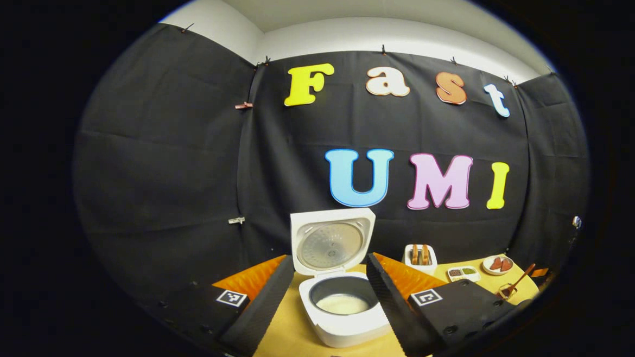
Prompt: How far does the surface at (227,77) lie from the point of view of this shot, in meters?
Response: 0.761 meters

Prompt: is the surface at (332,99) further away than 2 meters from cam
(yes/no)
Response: no

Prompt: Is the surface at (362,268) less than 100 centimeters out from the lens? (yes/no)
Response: yes

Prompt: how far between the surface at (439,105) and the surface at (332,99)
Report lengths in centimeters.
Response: 58.9 centimeters

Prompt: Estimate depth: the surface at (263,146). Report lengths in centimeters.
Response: 92.4 centimeters

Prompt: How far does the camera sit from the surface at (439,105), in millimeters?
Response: 663 millimeters

